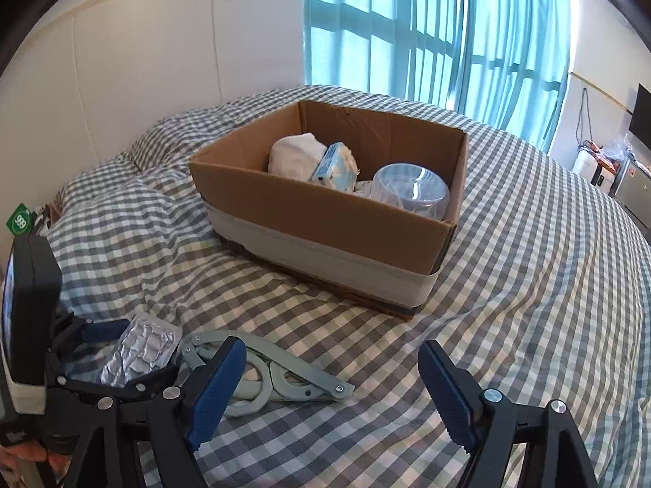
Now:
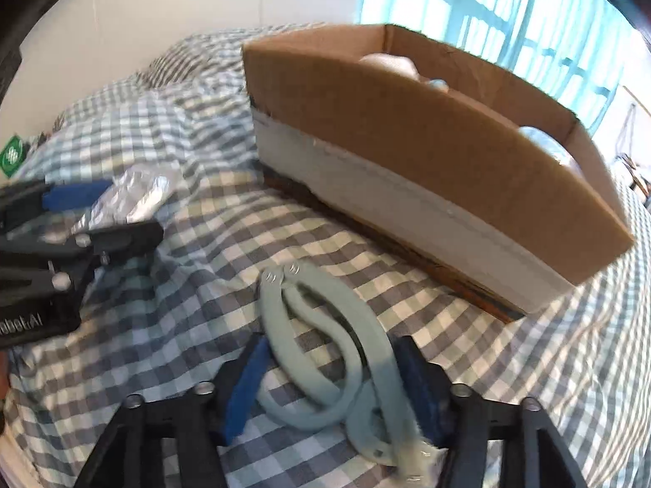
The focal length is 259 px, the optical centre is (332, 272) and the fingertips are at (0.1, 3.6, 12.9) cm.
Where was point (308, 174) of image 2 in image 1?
[242, 240]
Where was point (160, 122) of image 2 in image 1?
[147, 205]
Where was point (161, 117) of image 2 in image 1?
[147, 201]
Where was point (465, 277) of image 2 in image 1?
[357, 291]
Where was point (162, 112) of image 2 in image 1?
[147, 196]
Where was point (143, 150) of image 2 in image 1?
[138, 228]
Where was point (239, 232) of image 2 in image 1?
[204, 281]
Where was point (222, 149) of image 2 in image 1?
[192, 224]
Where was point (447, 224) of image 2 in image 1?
[333, 260]
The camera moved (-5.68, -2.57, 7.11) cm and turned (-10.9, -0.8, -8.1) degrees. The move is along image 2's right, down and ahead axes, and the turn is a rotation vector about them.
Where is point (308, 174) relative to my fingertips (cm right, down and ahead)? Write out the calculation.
In image 1: (242, 240)
Lens distortion: too large to triangulate
Depth ≈ 14.1 cm
Right of the camera ≈ -1.4 cm
Down from the camera ≈ -5.7 cm
Offset = (right, down, depth) - fingertips = (-1.4, -5.7, 14.1) - (0.1, 3.6, 12.9) = (-1.5, -9.3, 1.2) cm
Is that point where the fingertips would close? no
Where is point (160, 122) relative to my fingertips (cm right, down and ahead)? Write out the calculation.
In image 1: (147, 205)
Lens distortion: too large to triangulate
Depth ≈ 17.1 cm
Right of the camera ≈ -16.1 cm
Down from the camera ≈ -14.0 cm
Offset = (right, down, depth) - fingertips = (-16.1, -14.0, 17.1) - (0.1, 3.6, 12.9) = (-16.2, -17.6, 4.2) cm
Is that point where the fingertips would close? no
